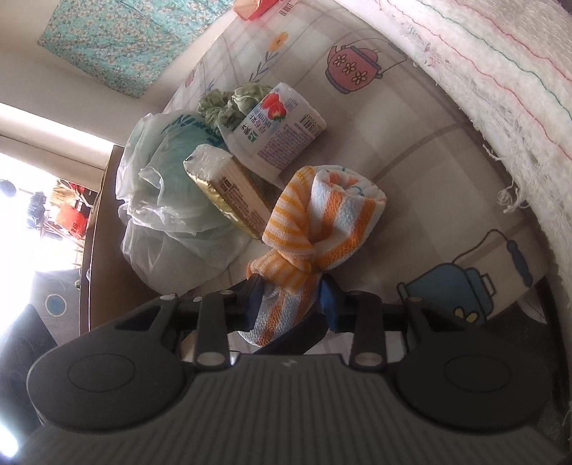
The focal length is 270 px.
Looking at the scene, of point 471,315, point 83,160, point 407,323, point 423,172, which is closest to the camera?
point 407,323

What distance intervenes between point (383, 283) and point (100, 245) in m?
0.350

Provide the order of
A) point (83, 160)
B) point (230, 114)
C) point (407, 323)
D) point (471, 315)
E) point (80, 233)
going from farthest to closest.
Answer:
point (80, 233) → point (83, 160) → point (230, 114) → point (471, 315) → point (407, 323)

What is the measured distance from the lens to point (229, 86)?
0.351 m

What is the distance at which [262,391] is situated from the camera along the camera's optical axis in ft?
0.149

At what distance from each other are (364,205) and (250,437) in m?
0.096

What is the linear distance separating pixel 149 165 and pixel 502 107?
262 mm

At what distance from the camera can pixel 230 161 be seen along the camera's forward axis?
0.159 m

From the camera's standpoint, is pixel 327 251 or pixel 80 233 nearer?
pixel 327 251

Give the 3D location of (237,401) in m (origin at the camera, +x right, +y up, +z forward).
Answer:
(-0.010, -0.035, 0.042)

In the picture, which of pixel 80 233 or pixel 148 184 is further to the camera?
pixel 80 233

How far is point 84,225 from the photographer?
75.64 inches

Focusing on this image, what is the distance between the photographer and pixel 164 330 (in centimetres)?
6.4

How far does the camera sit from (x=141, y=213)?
219mm

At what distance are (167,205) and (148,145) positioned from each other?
10.2 cm

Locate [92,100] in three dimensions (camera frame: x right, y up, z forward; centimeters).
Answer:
(-147.1, 87.4, 144.6)

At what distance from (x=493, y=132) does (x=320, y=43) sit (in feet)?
0.634

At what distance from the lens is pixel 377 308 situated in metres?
0.080

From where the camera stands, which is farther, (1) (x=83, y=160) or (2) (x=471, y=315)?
(1) (x=83, y=160)

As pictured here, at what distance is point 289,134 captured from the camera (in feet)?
0.551

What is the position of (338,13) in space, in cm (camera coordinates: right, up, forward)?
(5.1, 21.8, 22.0)

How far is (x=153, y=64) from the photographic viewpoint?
1.584 metres

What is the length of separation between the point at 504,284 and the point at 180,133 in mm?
265
